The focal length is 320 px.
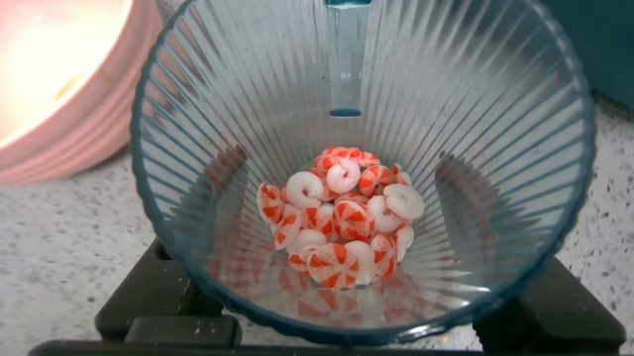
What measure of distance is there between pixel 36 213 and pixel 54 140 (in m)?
0.09

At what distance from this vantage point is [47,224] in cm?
18.3

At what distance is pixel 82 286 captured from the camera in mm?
169

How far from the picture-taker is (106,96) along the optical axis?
131 millimetres

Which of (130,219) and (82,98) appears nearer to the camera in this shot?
(82,98)

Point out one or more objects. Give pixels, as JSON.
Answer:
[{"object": "solid", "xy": [342, 222]}, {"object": "cup", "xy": [198, 109]}]

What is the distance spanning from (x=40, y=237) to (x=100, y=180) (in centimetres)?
4.5

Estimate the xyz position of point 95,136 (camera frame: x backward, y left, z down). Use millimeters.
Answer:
(-142, 96, -18)

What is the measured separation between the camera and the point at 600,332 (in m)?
0.06

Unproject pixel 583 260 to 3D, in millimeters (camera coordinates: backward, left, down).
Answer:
(-145, -125, 39)

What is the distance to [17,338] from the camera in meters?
0.16

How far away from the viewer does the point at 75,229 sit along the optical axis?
180mm

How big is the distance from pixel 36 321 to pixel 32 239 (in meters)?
0.05

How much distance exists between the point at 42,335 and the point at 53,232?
0.176ft

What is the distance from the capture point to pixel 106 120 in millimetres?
139

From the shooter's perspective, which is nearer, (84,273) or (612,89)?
(612,89)

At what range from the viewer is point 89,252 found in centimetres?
17.5

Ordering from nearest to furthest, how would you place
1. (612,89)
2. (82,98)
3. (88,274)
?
1. (82,98)
2. (612,89)
3. (88,274)
